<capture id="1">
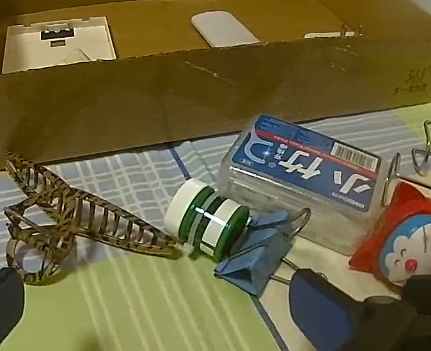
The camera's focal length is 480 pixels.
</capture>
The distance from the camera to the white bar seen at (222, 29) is 393 millimeters.
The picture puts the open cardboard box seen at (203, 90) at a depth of 273 millimeters.
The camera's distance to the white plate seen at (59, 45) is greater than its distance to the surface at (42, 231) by 142 millimeters.
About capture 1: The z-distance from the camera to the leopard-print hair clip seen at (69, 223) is 232 millimeters.
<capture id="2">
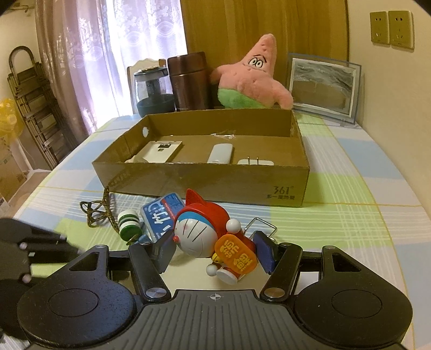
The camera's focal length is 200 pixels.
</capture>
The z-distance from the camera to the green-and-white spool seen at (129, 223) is 238 millimeters.
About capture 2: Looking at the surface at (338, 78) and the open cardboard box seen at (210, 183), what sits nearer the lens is the open cardboard box seen at (210, 183).
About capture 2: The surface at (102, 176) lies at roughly 313 millimeters from the camera.
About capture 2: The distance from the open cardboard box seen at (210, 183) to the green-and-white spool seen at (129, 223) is 118 millimeters.
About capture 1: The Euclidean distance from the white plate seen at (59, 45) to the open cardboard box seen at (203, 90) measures 160 millimeters.
